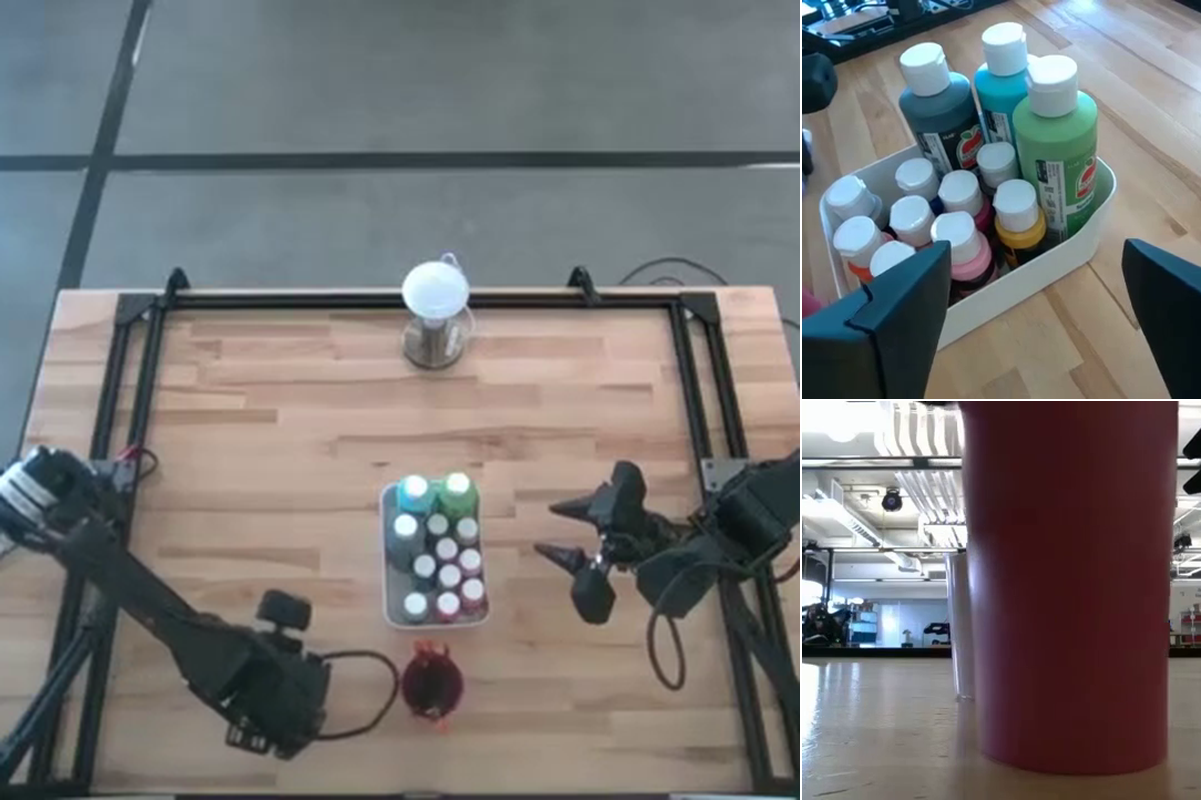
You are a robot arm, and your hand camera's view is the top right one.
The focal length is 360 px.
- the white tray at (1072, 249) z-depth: 262 mm
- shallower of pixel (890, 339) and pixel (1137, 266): Pixel (890, 339)
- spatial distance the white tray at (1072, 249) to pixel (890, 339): 212 mm
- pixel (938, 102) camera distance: 233 mm
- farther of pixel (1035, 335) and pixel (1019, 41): Pixel (1035, 335)
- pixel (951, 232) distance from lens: 213 mm
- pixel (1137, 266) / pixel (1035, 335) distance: 191 mm
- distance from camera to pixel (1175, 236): 298 mm
